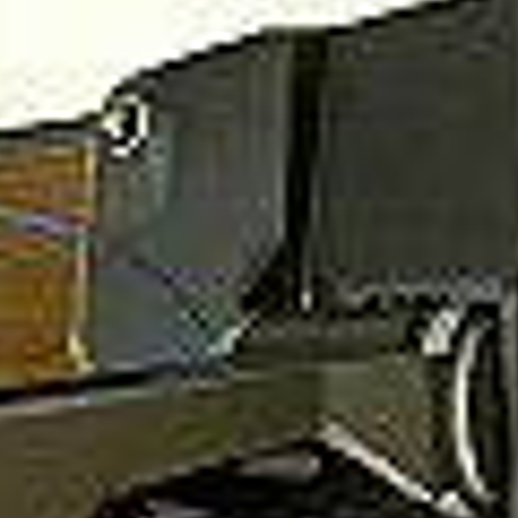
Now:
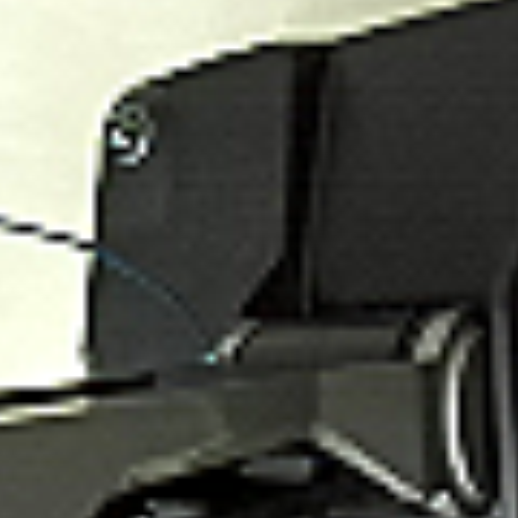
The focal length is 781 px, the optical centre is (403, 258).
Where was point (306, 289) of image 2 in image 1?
[306, 281]
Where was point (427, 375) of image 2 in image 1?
[436, 368]
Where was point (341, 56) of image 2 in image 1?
[340, 44]
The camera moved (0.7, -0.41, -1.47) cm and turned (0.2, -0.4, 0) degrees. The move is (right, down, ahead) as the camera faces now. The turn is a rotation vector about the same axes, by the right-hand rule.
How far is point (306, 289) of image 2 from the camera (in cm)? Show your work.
Same point in image 1: (306, 281)
Lens distortion: small
Corrected for the turn = (306, 281) rotated by (-0.2, 0.4, 0) degrees = (312, 284)
Shift in x = 312 - 306 = 6 px, too small to triangulate
Estimated depth ≈ 62.1 cm
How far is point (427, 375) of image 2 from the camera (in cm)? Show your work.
Same point in image 1: (436, 368)
Lens distortion: small
Corrected for the turn = (436, 368) rotated by (-0.2, 0.4, 0) degrees = (441, 371)
Shift in x = 441 - 427 = 14 px
Pixels from centre = 441 - 403 = 38 px
Depth = (focal length × move right - pixels from centre × move ahead) / shift = (781 × 0.7 - 38 × (-1.47)) / 14 = (546.7 - (-55.86)) / 14 = 602.56 / 14 = 43.0 cm
